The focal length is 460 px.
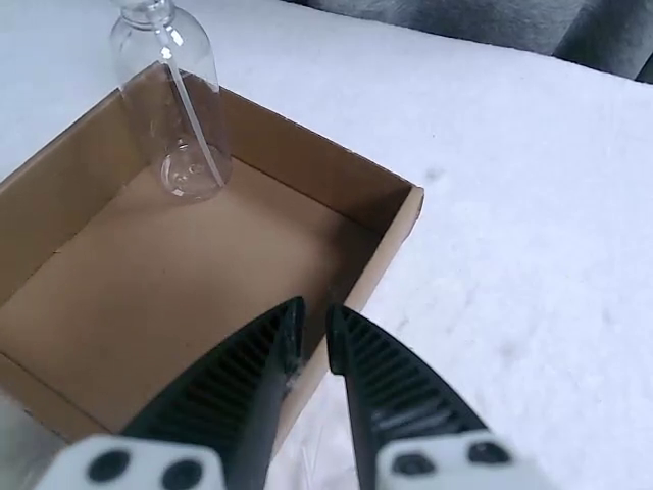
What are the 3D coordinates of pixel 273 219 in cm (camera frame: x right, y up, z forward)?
(-3.9, 1.6, 28.0)

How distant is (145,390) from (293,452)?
7.8cm

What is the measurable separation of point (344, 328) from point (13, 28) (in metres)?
0.383

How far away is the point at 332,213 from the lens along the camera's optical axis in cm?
28.7

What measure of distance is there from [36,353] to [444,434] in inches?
8.86

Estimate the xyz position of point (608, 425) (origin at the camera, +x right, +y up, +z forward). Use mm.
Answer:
(139, -92, 236)

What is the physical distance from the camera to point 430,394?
3.80 inches

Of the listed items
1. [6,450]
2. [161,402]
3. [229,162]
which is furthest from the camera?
[229,162]

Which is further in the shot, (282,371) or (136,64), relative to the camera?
(136,64)

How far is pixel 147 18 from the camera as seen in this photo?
0.216 meters

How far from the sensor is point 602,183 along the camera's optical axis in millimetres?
321

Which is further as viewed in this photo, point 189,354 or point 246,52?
point 246,52

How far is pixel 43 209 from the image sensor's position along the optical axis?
0.787ft

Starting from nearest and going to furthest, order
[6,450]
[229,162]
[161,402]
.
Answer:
[161,402]
[6,450]
[229,162]

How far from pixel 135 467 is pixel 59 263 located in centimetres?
22.1

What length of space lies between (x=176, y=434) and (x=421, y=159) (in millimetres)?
269

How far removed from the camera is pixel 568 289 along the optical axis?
275 millimetres

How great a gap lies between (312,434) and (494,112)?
0.865 feet

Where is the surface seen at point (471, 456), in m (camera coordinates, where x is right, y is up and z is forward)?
(0.022, -0.035, 0.077)

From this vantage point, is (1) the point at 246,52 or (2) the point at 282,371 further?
(1) the point at 246,52

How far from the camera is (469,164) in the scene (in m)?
0.320

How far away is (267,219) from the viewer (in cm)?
28.0

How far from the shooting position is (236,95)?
0.268 meters
